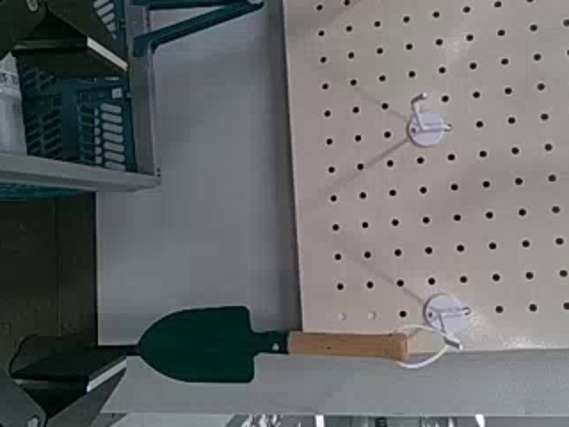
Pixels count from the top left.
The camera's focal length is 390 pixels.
> Looking at this photo, would you say the spot at (537, 80) is nearer to the camera than the spot at (168, 408)? (yes/no)
Yes.
> Is the spot at (317, 32) further back in the scene than the spot at (557, 166)? (yes/no)
Yes.
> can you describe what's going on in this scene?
a gripper at the left edge is by the tip of a garden trowel, which lies sideways across the view. a pale board with a couple of white hooks is on the right, and a teal plastic basket sits in the upper left.
> Looking at this photo, what's the depth of the spot at (532, 70) (centimeters)?
34.5 centimetres.
> Which of the crate seen at (68, 107) and the spot at (244, 267) is the camera farther from?
The spot at (244, 267).
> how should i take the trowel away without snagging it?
hold it steady and ease the white loop at the end of its handle off the hook before pulling it away.
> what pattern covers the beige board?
it's covered in evenly spaced rows of small dark holes.
